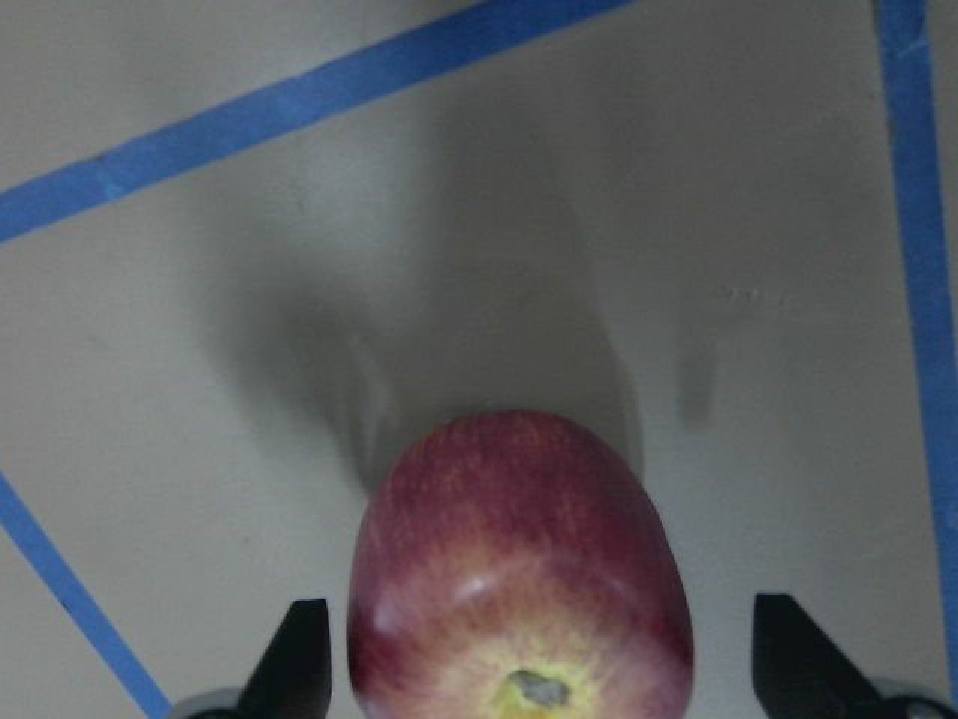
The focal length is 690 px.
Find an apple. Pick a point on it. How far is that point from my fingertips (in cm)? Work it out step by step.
Where the fingertips would meet: pixel (536, 611), depth ≈ 16.0 cm
Apple: pixel (517, 592), depth ≈ 12.2 cm
Forward = object depth − fingertip depth = 12.2 − 16.0 = -3.8 cm
Right of the fingertips ≈ -0.6 cm
Down from the fingertips ≈ -1.7 cm
Distance = √(forward² + right² + down²) = √((-3.8)² + (-0.6)² + (-1.7)²) = 4.2 cm
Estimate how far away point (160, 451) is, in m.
0.177
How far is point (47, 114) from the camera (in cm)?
14.5
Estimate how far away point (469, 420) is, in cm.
16.5
